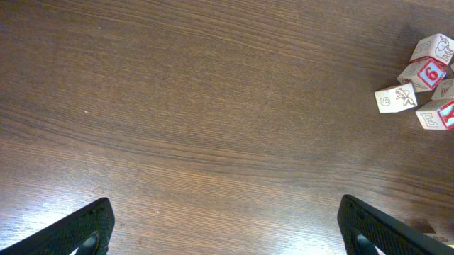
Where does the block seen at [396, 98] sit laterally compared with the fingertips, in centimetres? 21.3 cm to the right
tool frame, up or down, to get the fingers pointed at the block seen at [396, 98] Down
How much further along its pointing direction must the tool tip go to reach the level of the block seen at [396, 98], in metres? Approx. 0.205 m
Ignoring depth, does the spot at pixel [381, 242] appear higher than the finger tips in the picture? No
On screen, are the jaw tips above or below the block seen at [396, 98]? Below
